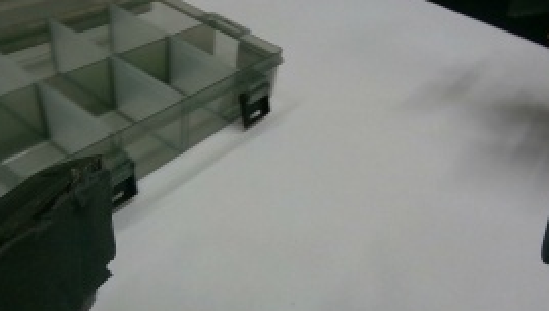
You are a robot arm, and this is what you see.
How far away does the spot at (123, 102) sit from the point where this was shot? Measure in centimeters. 29.1
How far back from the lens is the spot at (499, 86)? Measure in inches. 16.6
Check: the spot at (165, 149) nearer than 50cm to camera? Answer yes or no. yes
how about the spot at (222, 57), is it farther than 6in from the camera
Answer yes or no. yes
